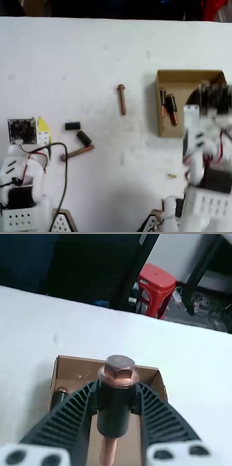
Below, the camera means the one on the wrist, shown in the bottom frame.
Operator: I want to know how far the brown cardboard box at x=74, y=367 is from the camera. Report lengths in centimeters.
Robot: about 30.2 cm
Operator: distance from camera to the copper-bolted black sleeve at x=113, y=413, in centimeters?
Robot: about 11.6 cm
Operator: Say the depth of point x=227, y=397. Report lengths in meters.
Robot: about 0.386 m
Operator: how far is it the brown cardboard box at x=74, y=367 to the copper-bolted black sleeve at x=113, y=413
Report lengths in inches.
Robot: about 7.6 in
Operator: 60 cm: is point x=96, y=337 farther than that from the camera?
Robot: no
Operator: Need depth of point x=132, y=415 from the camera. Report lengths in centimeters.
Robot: about 30.7 cm
